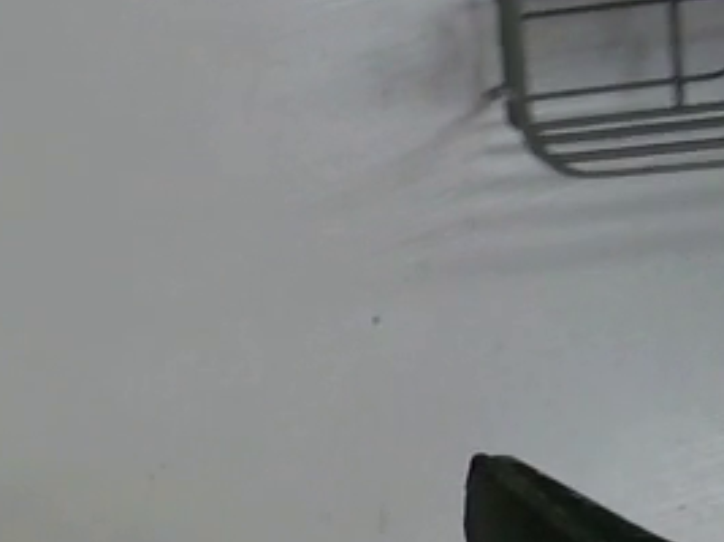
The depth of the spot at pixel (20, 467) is 413 millimetres.
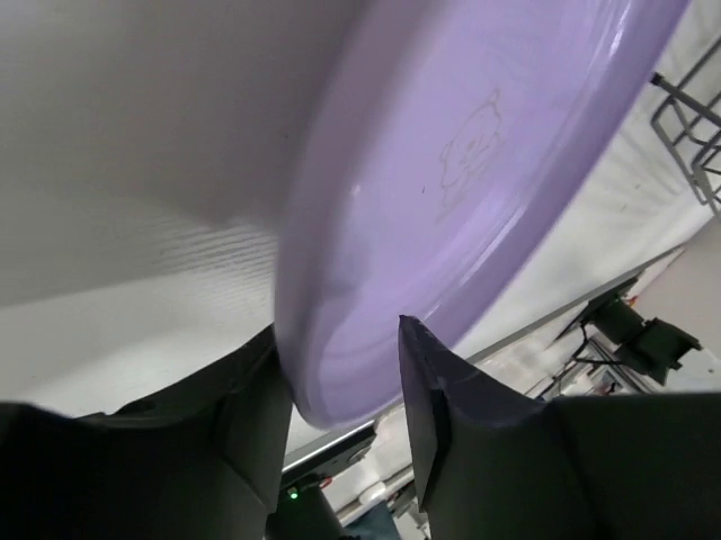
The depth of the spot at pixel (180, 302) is 145 millimetres.
